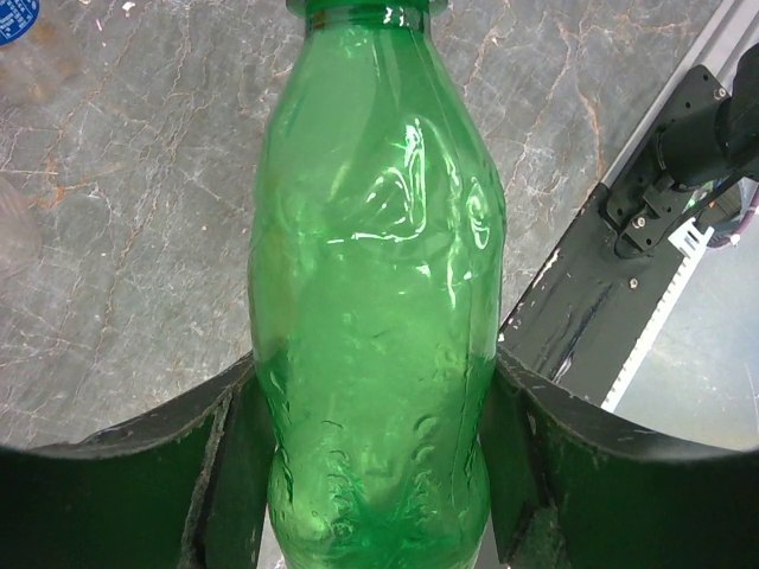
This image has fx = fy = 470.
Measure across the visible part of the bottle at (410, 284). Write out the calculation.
Physical size ≈ 5.4 cm
Edge pixels: (249, 284), (501, 284)
Size in pixels = 501 - 249 = 252 px
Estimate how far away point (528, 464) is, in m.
0.092
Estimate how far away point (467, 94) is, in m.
0.379
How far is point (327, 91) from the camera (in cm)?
8.5
